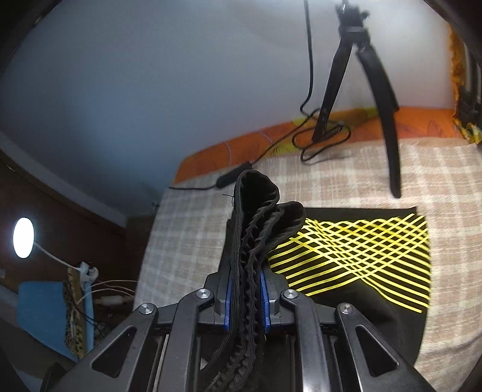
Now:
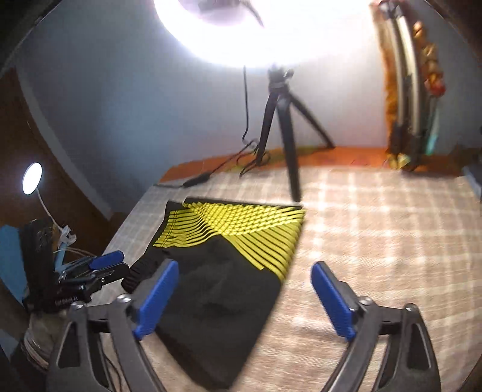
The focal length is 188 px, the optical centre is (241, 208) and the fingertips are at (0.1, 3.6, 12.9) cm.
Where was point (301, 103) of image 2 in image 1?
[376, 55]
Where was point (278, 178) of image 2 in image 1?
[360, 160]
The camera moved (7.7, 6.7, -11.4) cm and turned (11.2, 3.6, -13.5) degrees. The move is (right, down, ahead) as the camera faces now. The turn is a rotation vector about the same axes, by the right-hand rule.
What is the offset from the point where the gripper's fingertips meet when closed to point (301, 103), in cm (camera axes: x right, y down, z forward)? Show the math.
Same point in image 1: (376, 55)
Lens distortion: too large to triangulate
Depth ≈ 25.8 cm
Right of the camera ≈ 9.7 cm
Down from the camera ≈ -16.8 cm
From the fingertips = (right, down, depth) − fingertips = (9.7, -16.8, 25.8) − (0.1, 3.6, 12.9) = (9.6, -20.4, 12.9) cm
Would closing now pinch that exact spot? no
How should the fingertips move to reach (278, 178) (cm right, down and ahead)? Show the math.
Same point in image 1: (360, 160)
Lens distortion: too large to triangulate
Depth ≈ 32.3 cm
Right of the camera ≈ 6.5 cm
Down from the camera ≈ -5.3 cm
From the fingertips = (right, down, depth) − fingertips = (6.5, -5.3, 32.3) − (0.1, 3.6, 12.9) = (6.4, -8.9, 19.4) cm
Would closing now pinch that exact spot? no
